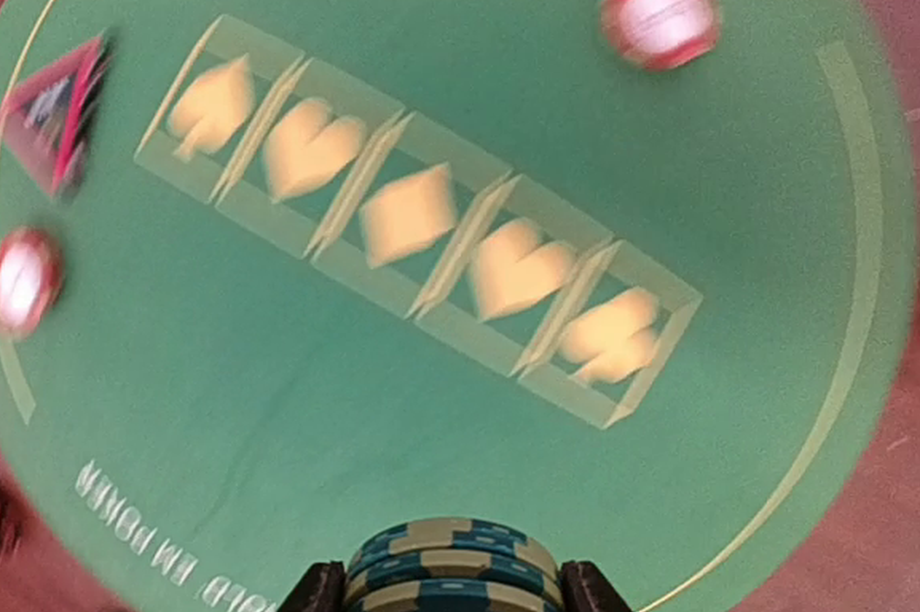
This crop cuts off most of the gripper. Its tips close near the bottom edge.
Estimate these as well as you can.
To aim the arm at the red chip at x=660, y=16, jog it 8 cm to the right and 12 cm up.
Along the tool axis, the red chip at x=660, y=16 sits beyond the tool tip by 14 cm.
